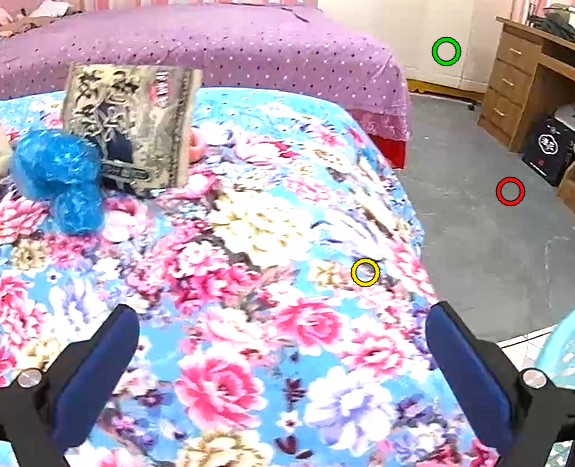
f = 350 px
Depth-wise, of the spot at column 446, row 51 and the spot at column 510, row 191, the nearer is the spot at column 510, row 191.
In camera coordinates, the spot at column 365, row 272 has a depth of twenty centimetres.
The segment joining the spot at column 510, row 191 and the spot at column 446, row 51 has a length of one hundred forty-one centimetres.
